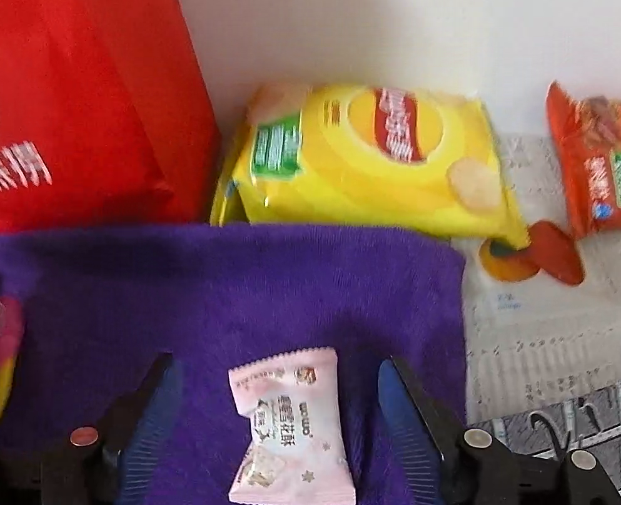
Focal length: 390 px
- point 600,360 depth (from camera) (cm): 17.2
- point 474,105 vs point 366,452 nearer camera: point 366,452
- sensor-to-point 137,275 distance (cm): 20.7
